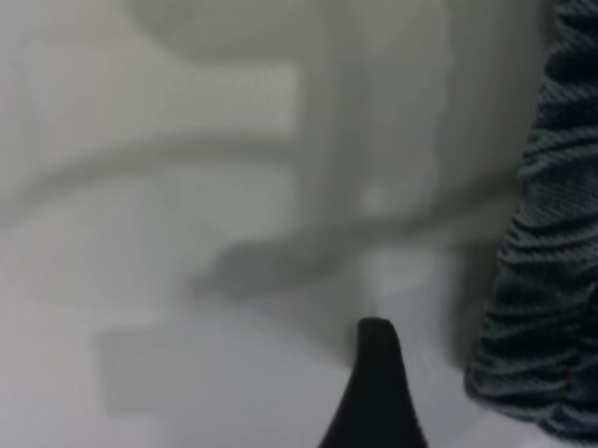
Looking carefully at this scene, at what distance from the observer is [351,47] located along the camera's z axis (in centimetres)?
11.4

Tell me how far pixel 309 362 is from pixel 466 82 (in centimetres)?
6.9

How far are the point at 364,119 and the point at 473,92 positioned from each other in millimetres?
23

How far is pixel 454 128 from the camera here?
4.70 inches

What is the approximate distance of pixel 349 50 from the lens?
0.11m

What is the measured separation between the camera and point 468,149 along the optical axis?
121mm

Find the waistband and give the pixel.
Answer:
(547, 280)

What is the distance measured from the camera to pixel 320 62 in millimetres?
114

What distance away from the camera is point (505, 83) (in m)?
0.12

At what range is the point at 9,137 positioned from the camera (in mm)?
112

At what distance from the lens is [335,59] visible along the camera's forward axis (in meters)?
0.11

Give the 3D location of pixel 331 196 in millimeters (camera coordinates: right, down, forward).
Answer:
(5, -7, 121)

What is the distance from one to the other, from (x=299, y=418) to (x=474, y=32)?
92mm

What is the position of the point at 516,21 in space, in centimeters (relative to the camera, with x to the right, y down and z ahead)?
(4.2, -4.2, 11.5)
